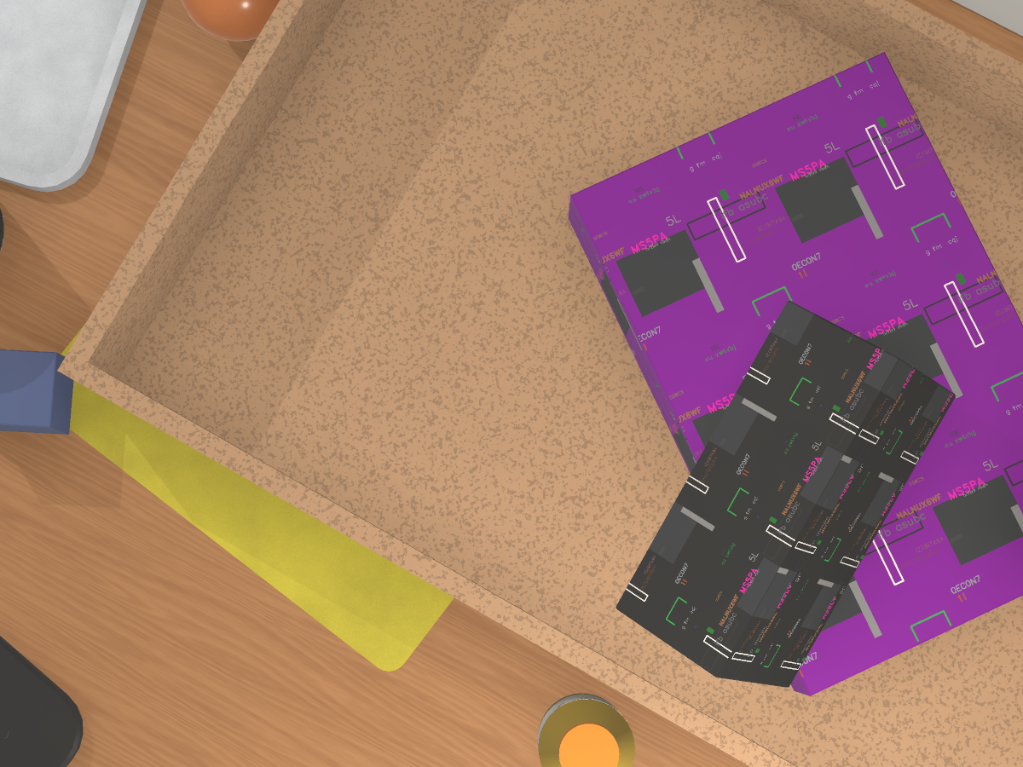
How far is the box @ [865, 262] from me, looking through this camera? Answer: Approx. 37.8 inches
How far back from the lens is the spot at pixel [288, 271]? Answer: Approx. 40.2 inches
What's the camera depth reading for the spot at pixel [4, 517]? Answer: Approx. 39.7 inches
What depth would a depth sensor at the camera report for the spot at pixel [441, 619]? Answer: Approx. 39.3 inches
